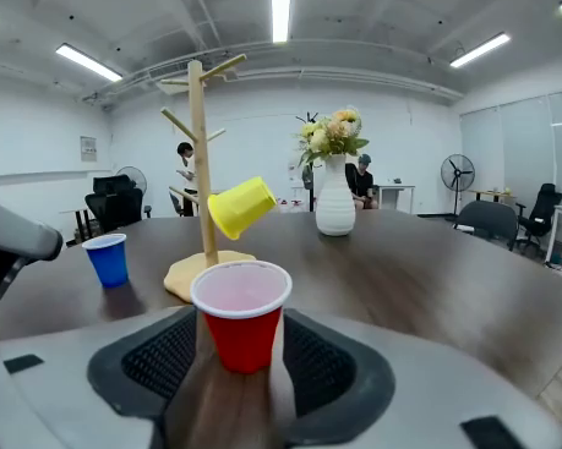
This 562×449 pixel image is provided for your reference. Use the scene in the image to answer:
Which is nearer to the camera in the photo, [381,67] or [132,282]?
[132,282]

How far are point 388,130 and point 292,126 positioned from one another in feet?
6.358

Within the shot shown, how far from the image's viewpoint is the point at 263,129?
3194mm

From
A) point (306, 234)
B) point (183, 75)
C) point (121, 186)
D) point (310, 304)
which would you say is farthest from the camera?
point (183, 75)

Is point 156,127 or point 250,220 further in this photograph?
point 156,127

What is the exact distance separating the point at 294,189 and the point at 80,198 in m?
4.186

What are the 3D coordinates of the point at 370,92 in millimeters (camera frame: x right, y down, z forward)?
(1890, -2549, 3154)

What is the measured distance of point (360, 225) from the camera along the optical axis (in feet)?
1.849

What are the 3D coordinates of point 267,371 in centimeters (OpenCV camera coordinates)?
(-0.6, 11.9, 12.9)

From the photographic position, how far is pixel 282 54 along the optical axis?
2.692 meters

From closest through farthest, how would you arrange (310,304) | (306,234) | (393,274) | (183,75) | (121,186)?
1. (310,304)
2. (393,274)
3. (306,234)
4. (121,186)
5. (183,75)

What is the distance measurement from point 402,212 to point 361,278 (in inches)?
24.62

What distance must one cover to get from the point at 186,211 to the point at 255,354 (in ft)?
9.714

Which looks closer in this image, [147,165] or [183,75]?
[183,75]

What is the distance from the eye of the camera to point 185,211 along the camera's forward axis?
2672mm

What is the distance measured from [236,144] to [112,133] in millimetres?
3044

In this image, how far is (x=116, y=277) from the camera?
0.212 metres

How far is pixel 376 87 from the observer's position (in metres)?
3.143

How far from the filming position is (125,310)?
0.170m

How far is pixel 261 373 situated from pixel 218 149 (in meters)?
3.647

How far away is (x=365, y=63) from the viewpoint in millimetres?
2880

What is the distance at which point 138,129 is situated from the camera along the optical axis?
9.526 feet

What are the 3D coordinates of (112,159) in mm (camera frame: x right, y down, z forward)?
(-3767, -1498, 2950)
